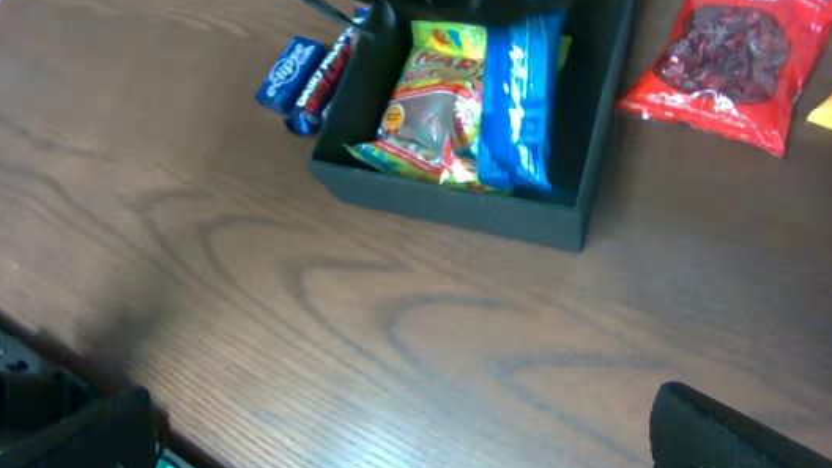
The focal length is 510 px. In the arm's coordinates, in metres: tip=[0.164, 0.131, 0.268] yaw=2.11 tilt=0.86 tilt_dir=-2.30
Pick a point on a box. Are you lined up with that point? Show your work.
Box: pixel (538, 218)
Going straight down, the gripper lands at: (530, 439)
Offset right in the image ~ 0.021 m
Offset up in the image ~ 0.133 m
Image right, in the arm's axes = (cos(yaw), sin(yaw)) = (cos(2.11), sin(2.11)) = (-0.513, 0.858)
Image up, in the arm's axes = (-sin(yaw), cos(yaw)) = (-0.858, -0.513)
Move = offset right * image right + offset up * image up = 0.021 * (-0.513, 0.858) + 0.133 * (-0.858, -0.513) = (-0.125, -0.050) m
Target = tip + move = (0.164, 0.131) + (-0.125, -0.050) = (0.039, 0.081) m
Distance to move = sqrt((-0.125)**2 + (-0.050)**2) = 0.135 m
Lined up (within 0.02 m)? 0.135 >= 0.02, so no
